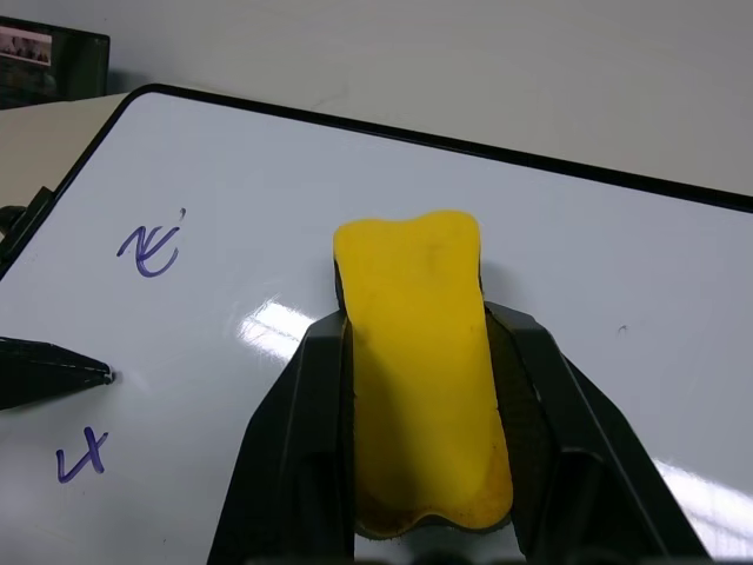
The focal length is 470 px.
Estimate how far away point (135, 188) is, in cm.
17.0
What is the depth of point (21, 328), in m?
0.155
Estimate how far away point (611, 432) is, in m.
0.064
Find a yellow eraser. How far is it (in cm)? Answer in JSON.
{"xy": [430, 450], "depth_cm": 8.6}
